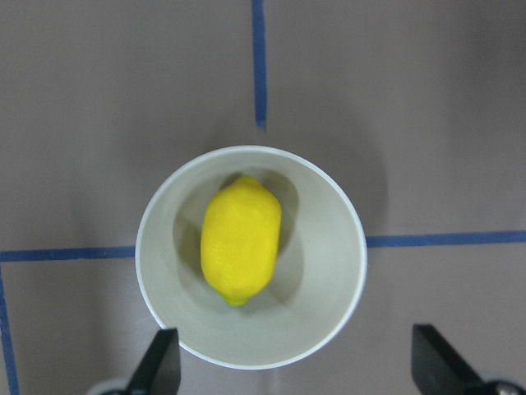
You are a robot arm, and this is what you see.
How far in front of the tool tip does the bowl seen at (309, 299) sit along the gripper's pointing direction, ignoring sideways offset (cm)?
I'd say 13.6 cm.
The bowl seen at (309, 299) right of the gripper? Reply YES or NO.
YES.
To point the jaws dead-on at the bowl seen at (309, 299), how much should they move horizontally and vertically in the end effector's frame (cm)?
Move the gripper 2.3 cm to the right and 3.8 cm down.
